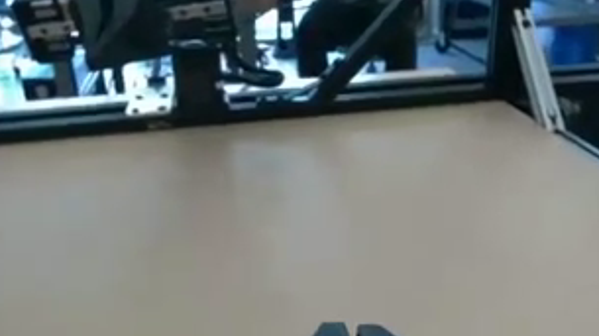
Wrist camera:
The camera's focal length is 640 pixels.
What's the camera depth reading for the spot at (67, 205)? 57.0 centimetres
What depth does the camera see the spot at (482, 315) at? 38.9 centimetres
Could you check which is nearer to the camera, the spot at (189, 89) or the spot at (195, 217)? the spot at (195, 217)
